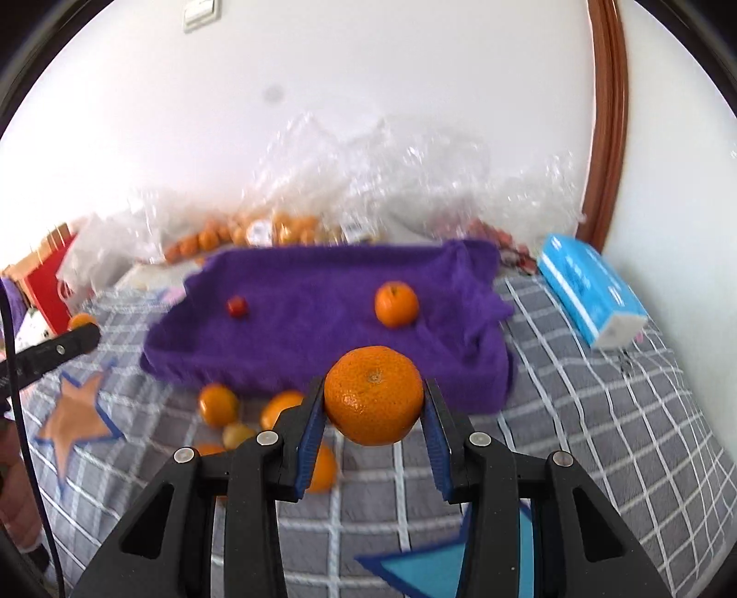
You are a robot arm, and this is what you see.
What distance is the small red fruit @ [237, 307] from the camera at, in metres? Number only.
0.283

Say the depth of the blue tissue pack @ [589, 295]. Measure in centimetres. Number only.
24.3

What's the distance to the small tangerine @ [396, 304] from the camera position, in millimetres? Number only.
263

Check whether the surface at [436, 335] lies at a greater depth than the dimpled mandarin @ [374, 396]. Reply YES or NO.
YES

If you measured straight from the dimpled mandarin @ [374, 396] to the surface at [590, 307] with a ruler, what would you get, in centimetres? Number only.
27.6

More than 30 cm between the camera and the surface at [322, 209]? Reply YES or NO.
YES

